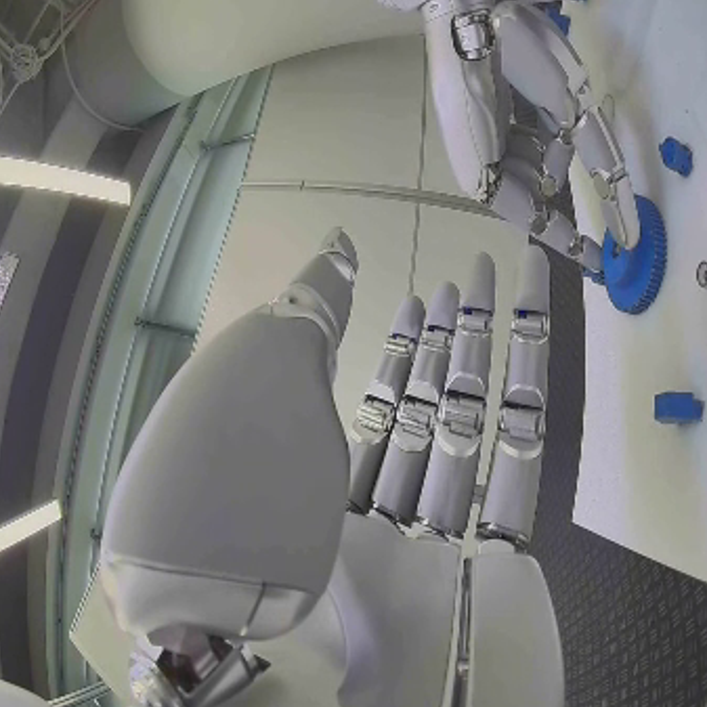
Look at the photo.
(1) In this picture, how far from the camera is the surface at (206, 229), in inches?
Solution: Its depth is about 67.3 inches.
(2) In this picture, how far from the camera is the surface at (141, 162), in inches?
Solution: Its depth is about 57.4 inches.
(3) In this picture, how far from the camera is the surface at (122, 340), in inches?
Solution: Its depth is about 61.0 inches.
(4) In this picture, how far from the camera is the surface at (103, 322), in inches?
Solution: Its depth is about 55.0 inches.
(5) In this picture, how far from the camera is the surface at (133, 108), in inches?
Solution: Its depth is about 50.0 inches.
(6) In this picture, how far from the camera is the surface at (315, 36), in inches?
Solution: Its depth is about 43.0 inches.
